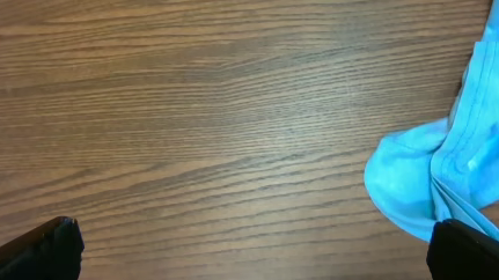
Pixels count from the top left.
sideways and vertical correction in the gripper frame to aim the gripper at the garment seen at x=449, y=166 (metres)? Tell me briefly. It's 0.148 meters right and 0.093 meters down.
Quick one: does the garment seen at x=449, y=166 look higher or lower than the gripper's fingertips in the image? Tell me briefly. The garment seen at x=449, y=166 is higher in the image.
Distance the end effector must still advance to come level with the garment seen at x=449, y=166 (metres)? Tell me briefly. 0.168 meters forward.
